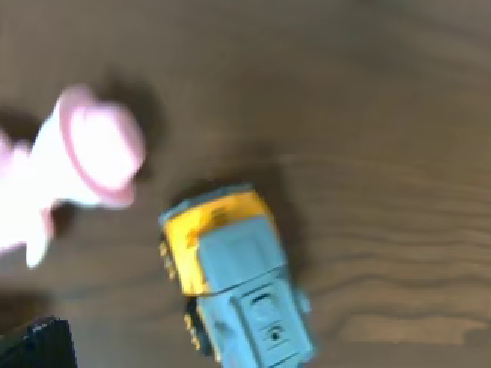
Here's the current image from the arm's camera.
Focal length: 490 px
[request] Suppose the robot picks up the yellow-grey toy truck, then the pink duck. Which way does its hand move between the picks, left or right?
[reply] left
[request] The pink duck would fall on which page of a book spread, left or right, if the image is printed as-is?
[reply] left
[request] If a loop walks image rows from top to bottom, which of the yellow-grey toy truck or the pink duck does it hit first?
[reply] the pink duck
